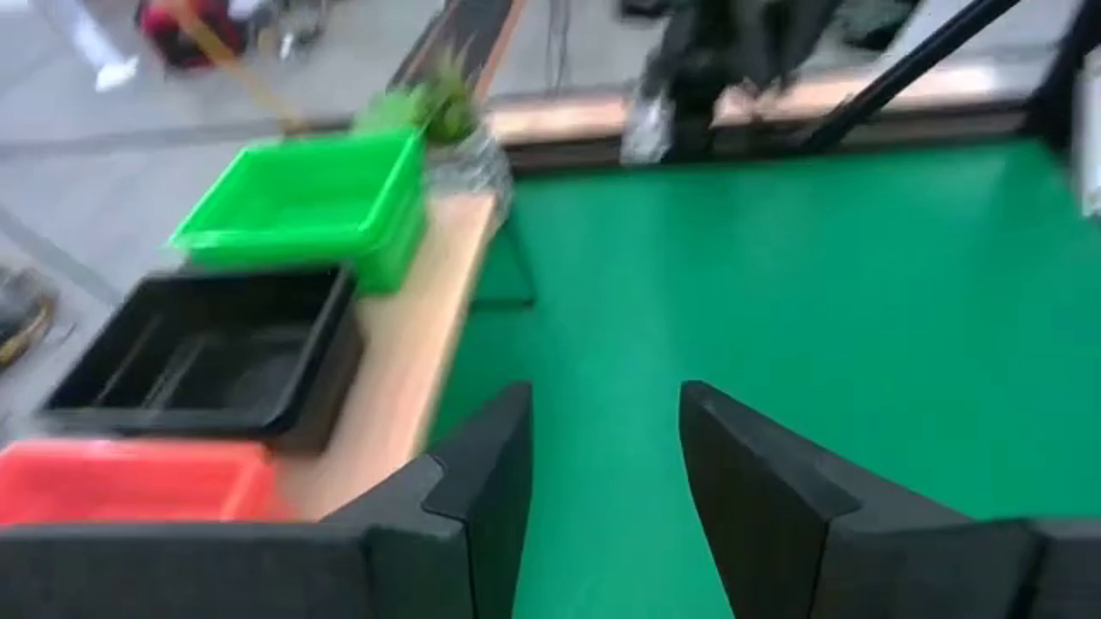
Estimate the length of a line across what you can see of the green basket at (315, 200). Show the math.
True span: about 15.9 cm
Opposite edges: (185, 220), (424, 209)
Span in pixels = sqrt((424 - 185)^2 + (220 - 209)^2) = 239 px
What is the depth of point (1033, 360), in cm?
43.4
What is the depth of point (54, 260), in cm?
225.5
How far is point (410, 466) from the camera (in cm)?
7.1
